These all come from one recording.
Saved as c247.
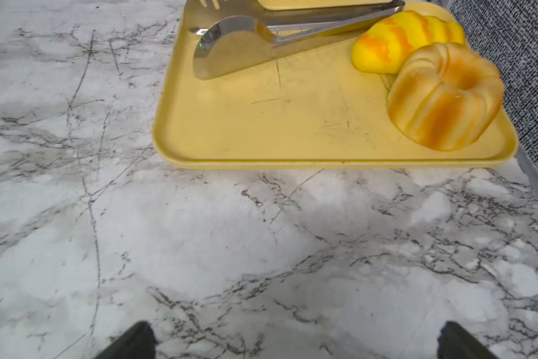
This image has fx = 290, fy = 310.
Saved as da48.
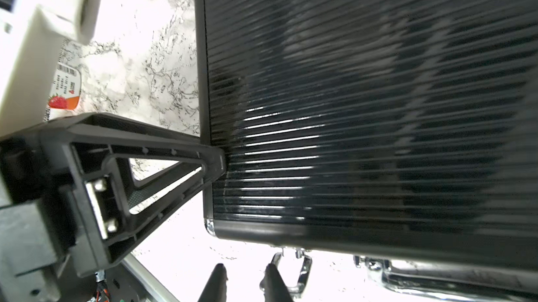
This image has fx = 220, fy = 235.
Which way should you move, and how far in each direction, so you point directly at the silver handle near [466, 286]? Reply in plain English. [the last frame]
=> Shift 12.6 centimeters to the right and 3.2 centimeters down.
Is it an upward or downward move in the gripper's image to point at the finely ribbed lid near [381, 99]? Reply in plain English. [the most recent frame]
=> Move the hand up.
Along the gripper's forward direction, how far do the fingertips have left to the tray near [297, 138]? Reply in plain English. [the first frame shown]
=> I'd say 17.6 centimeters.
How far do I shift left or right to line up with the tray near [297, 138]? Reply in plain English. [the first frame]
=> 0.5 centimeters to the left, roughly.
